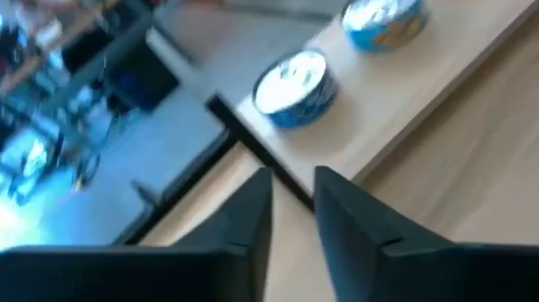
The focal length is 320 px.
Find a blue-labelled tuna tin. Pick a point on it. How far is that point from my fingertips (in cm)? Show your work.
Where the fingertips would meet: at (297, 183), depth: about 11.0 cm
Blue-labelled tuna tin: at (295, 90), depth: about 31.7 cm
Ahead = object depth - fingertip depth = 31.7 - 11.0 = 20.7 cm
Right of the fingertips: about 1.8 cm
Down from the fingertips: about -5.5 cm
Straight-line distance = sqrt(ahead^2 + right^2 + down^2) = sqrt(20.7^2 + 1.8^2 + (-5.5)^2) = 21.5 cm
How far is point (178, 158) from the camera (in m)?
2.10
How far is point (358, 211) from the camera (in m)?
0.07
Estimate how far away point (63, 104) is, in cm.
262.9
